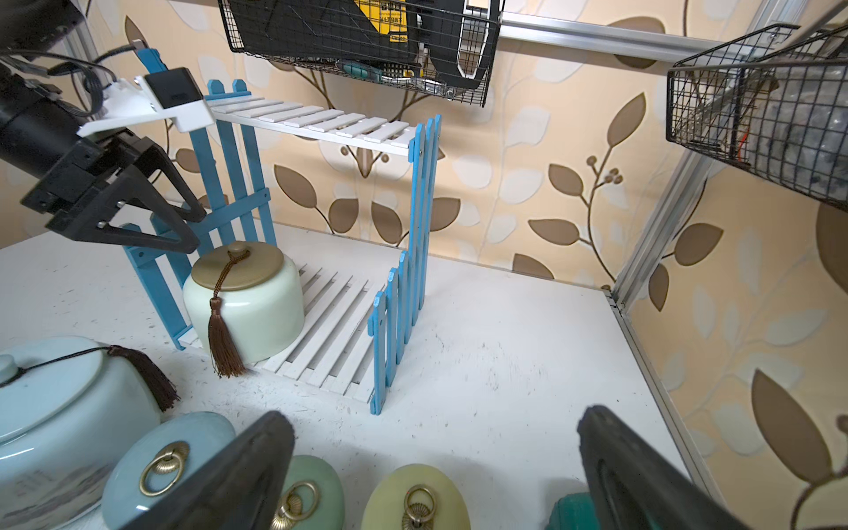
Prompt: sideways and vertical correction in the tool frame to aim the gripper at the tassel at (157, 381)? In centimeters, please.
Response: left by 29.4 / down by 16.3

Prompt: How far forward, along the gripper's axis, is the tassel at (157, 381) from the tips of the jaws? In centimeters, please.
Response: 16.4

